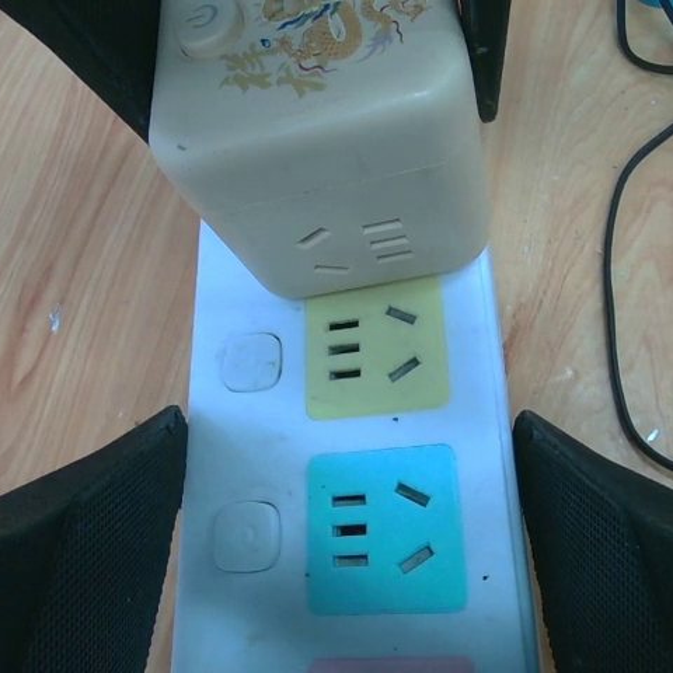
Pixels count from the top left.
**Please find the distance between the white power strip located at (354, 575) and the gripper's fingertips. No need to be exact.**
It's 4 centimeters.

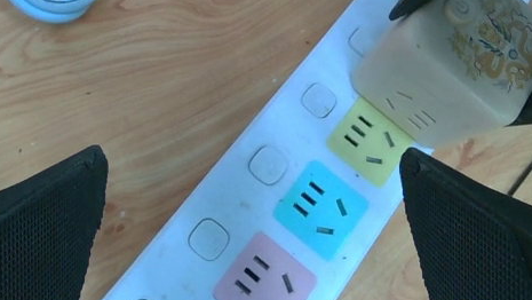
**Please find the distance between the white power strip located at (224, 294) and the gripper's fingertips. No need to be exact.**
It's 9 centimeters.

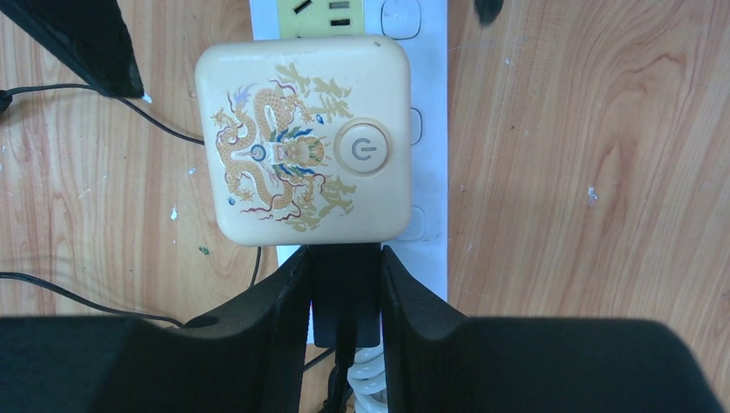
**Please find the distance between the white power strip located at (411, 19) and the gripper's fingertips. No need to be exact.**
It's 10 centimeters.

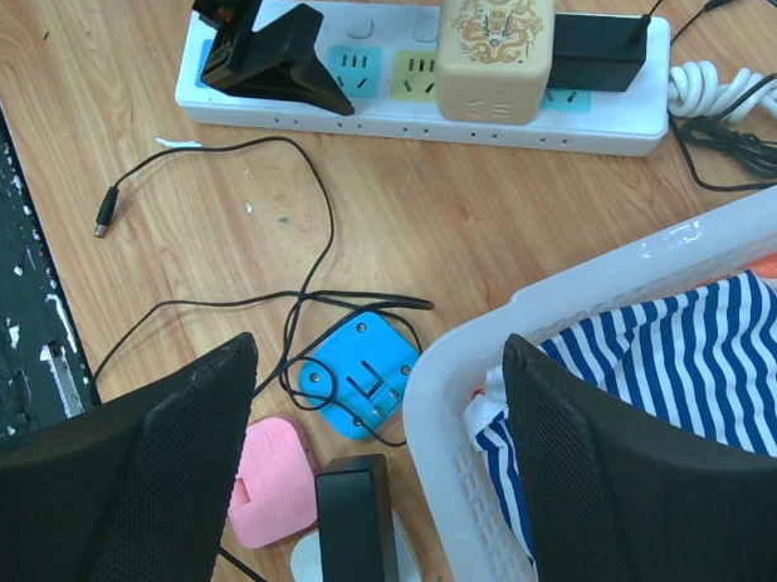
**Please find the distance between the beige plug located at (495, 25) and the gripper's fingertips. No need to be exact.**
It's 19 centimeters.

